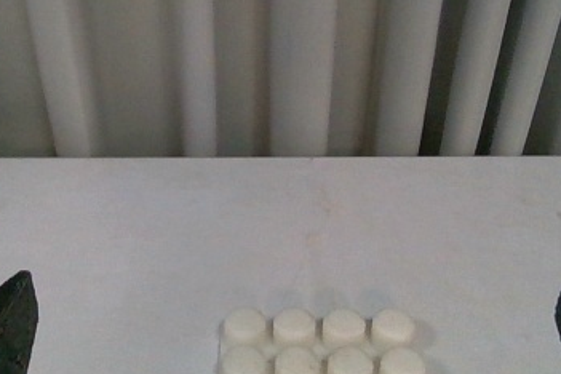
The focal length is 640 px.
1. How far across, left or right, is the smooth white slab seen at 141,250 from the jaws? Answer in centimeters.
left 7.9 centimeters
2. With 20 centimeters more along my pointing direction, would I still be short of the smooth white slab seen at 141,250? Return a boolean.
true
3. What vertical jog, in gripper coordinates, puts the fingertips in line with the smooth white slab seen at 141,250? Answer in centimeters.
down 24.6 centimeters
